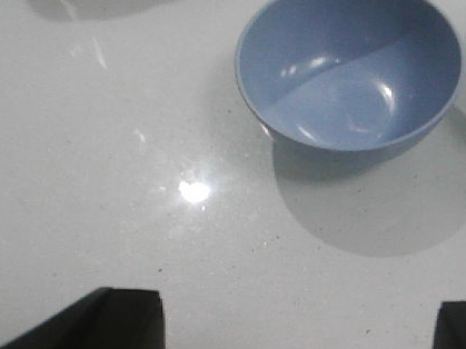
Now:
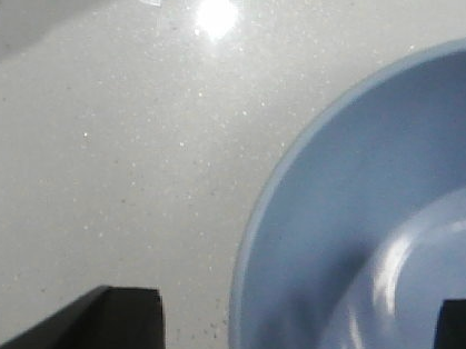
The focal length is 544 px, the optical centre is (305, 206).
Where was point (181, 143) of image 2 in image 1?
[210, 47]
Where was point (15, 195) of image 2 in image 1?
[119, 62]
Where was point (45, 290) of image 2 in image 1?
[127, 102]
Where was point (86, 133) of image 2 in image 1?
[162, 40]
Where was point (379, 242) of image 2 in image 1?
[301, 86]
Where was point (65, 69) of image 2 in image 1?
[156, 16]
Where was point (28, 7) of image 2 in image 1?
out of view
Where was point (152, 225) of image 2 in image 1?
[190, 77]
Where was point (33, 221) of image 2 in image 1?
[127, 73]
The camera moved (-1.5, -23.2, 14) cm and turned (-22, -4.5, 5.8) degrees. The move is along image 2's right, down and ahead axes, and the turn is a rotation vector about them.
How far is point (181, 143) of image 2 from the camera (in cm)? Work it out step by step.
Same point in image 1: (210, 47)
Lens distortion: small
With the camera's turn undone = (210, 47) rotated by (22, 4.5, -5.8) degrees = (208, -207)
Shift in y = -207 - 143 = -350 px
Pixels from centre = -207 - 206 = -413 px
Depth = (focal length * move down - pixels from centre * move ahead) / shift = (544 * (-23.2) - (-413) * 14) / (-350) = (-12620.8 - (-5782)) / (-350) = -6838.8 / (-350) = 19.5 cm
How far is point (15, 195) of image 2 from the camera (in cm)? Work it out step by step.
Same point in image 1: (119, 62)
Lens distortion: small
With the camera's turn undone = (119, 62) rotated by (22, 4.5, -5.8) degrees = (107, -170)
Shift in y = -170 - 195 = -365 px
Pixels from centre = -170 - 206 = -376 px
Depth = (focal length * move down - pixels from centre * move ahead) / shift = (544 * (-23.2) - (-376) * 14) / (-365) = (-12620.8 - (-5264)) / (-365) = -7356.8 / (-365) = 20.2 cm
